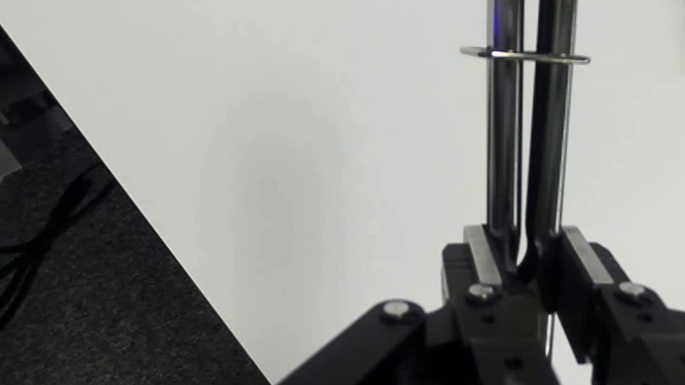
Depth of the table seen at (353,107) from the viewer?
The table seen at (353,107) sits about 411 mm away.
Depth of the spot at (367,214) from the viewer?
The spot at (367,214) sits about 436 mm away.
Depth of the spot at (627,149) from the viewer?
The spot at (627,149) sits about 466 mm away.
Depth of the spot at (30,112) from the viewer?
The spot at (30,112) sits about 904 mm away.
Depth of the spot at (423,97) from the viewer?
The spot at (423,97) sits about 419 mm away.
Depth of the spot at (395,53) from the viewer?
The spot at (395,53) sits about 405 mm away.
